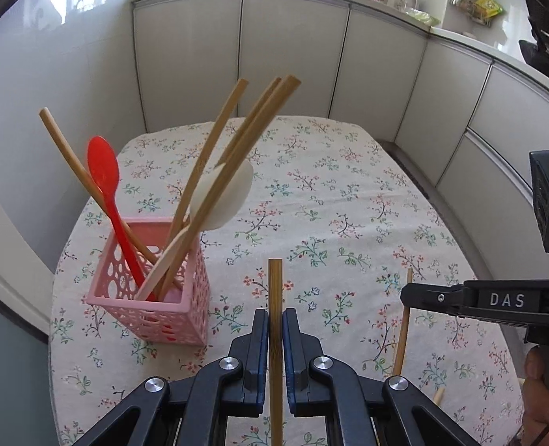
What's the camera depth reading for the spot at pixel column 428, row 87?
32 inches.
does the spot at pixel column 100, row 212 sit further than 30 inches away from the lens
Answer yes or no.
No.
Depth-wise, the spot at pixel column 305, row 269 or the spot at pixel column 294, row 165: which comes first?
The spot at pixel column 305, row 269.
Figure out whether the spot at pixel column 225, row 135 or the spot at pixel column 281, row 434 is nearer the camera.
The spot at pixel column 281, row 434.
